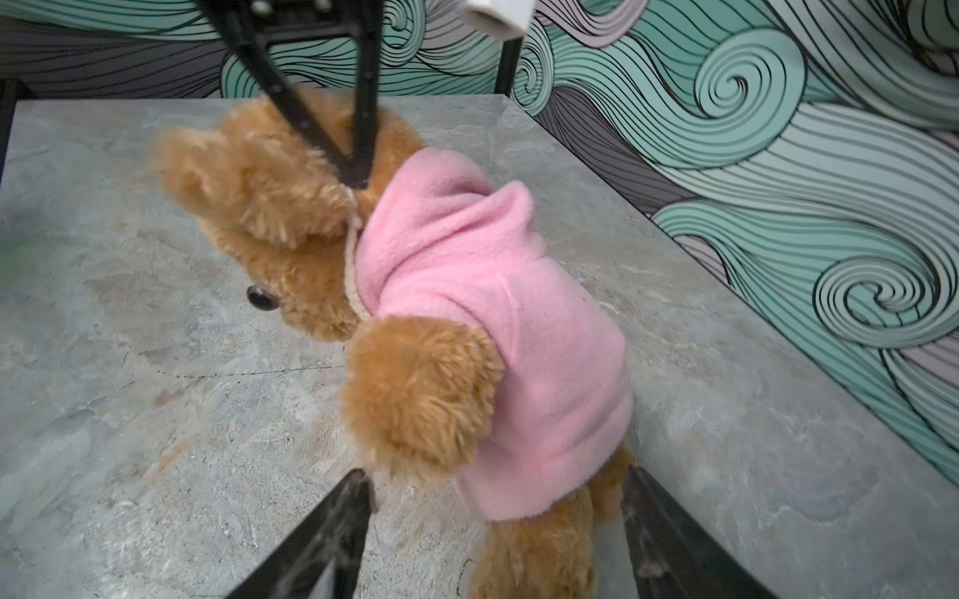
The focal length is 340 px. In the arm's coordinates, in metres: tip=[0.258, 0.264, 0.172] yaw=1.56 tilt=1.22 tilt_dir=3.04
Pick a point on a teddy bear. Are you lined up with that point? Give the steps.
Teddy bear: at (484, 396)
Where the gripper would land if lowered straight down: (421, 563)
Offset right in the image ~ 0.000 m
Offset up in the image ~ 0.027 m
Image right, in the arm's axes = (cos(yaw), sin(yaw)) = (cos(1.56), sin(1.56)) = (0.011, 1.000)
Image up, in the arm's axes = (-sin(yaw), cos(yaw)) = (-1.000, 0.011)
Move = offset right * image right + offset up * image up = 0.000 * (0.011, 1.000) + 0.027 * (-1.000, 0.011) = (-0.027, 0.000) m
New position = tip + move = (0.258, 0.264) + (-0.027, 0.000) = (0.231, 0.264) m
Distance to move = sqrt((-0.027)**2 + 0.000**2) = 0.027 m
Lined up (within 0.02 m)? 0.027 >= 0.02, so no
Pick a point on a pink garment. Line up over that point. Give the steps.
Pink garment: at (451, 252)
Where the gripper would land if lowered straight down: (421, 563)
Offset right in the image ~ -0.017 m, ignoring height (the point only appears right of the landing spot because of the viewpoint)
Offset up in the image ~ 0.091 m
Image right, in the arm's axes = (cos(yaw), sin(yaw)) = (cos(1.56), sin(1.56)) = (0.011, 1.000)
Image up, in the arm's axes = (-sin(yaw), cos(yaw)) = (-1.000, 0.011)
Move = offset right * image right + offset up * image up = -0.017 * (0.011, 1.000) + 0.091 * (-1.000, 0.011) = (-0.091, -0.016) m
New position = tip + move = (0.258, 0.264) + (-0.091, -0.016) = (0.167, 0.248) m
Distance to move = sqrt((-0.091)**2 + (-0.016)**2) = 0.092 m
Lined up before moving (within 0.02 m)? 0.092 >= 0.02, so no
